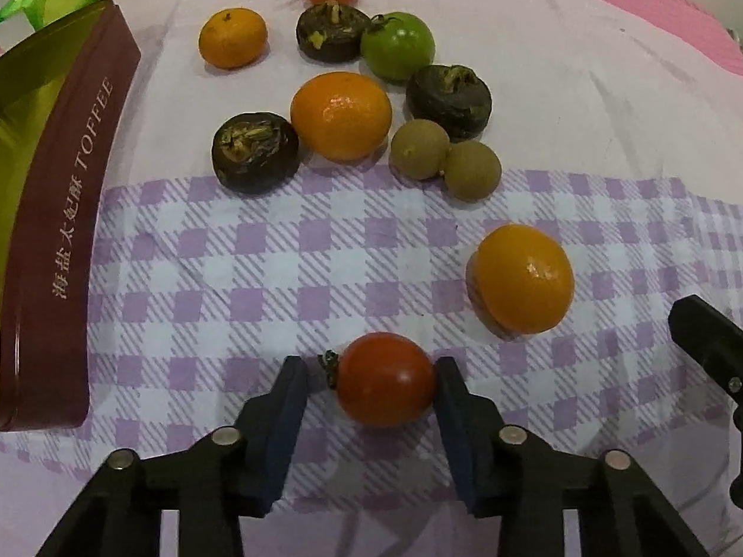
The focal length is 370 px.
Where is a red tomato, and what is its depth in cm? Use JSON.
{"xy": [386, 380], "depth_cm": 10.4}
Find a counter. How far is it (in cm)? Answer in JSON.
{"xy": [582, 66], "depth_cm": 18.7}
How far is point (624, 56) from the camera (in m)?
0.198
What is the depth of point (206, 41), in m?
0.148
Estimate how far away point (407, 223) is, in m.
0.145
